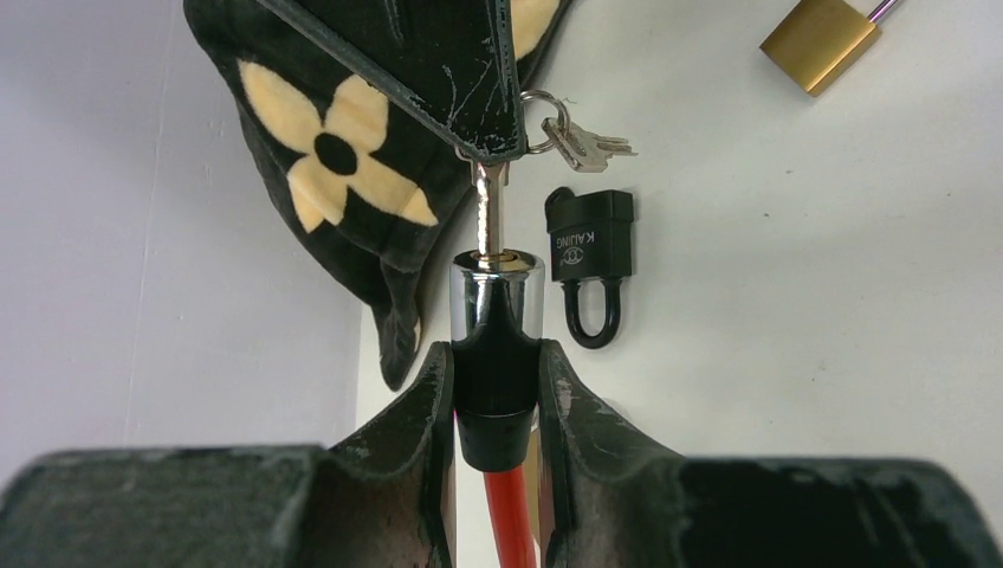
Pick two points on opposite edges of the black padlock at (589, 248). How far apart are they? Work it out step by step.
Real size ≈ 9.0 cm
Edges: (589, 194), (589, 348)
Size in the image = 348 - 194 = 154 px
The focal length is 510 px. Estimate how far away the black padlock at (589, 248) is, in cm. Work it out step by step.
Depth = focal length · real size / size in the image = 510 · 9.0 / 154 = 29.8 cm
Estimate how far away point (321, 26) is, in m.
0.103
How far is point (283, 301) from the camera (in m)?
0.638
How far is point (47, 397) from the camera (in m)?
0.502
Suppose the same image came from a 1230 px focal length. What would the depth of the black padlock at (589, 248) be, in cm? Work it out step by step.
Depth = focal length · real size / size in the image = 1230 · 9.0 / 154 = 71.9 cm
